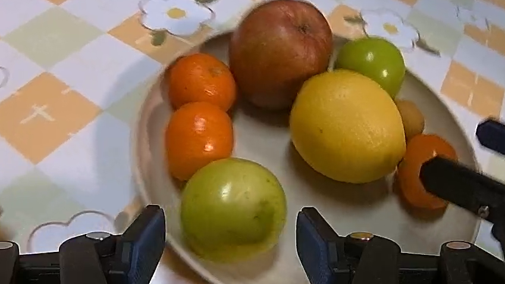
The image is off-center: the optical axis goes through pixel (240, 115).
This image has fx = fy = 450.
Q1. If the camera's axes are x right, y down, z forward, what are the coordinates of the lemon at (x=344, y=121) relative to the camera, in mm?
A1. (55, 4, 206)

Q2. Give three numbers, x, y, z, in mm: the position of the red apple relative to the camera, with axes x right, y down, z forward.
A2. (29, -37, 235)

